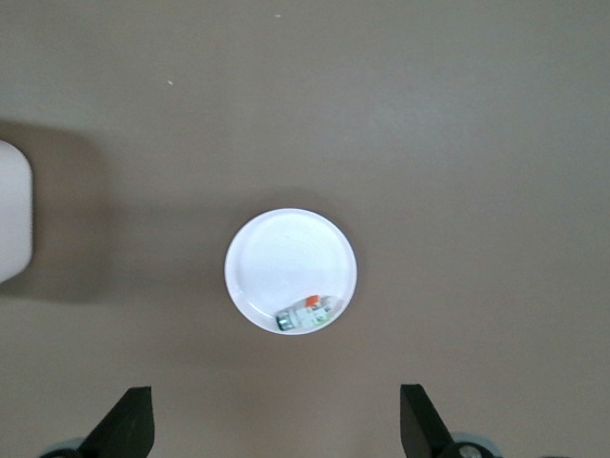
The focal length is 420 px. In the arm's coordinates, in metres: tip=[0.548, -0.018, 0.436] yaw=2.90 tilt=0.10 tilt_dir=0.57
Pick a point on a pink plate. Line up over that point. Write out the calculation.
Pink plate: pixel (279, 254)
Going straight down, the gripper lands at: (314, 225)
Gap right in the image ~ -0.049 m
Gap up in the image ~ -0.042 m
Image right, in the arm's axes = (cos(yaw), sin(yaw)) = (cos(2.90), sin(2.90)) = (-0.971, 0.239)
Image up, in the arm's axes = (-sin(yaw), cos(yaw)) = (-0.239, -0.971)
Move = gap right * image right + gap up * image up = -0.049 * (-0.971, 0.239) + (-0.042) * (-0.239, -0.971) = (0.058, 0.029) m
Target = tip + move = (0.548, -0.018) + (0.058, 0.029) = (0.606, 0.011) m
Length of the move = sqrt(0.058**2 + 0.029**2) = 0.065 m
Lined up already (within 0.02 m)? 0.065 >= 0.02, so no
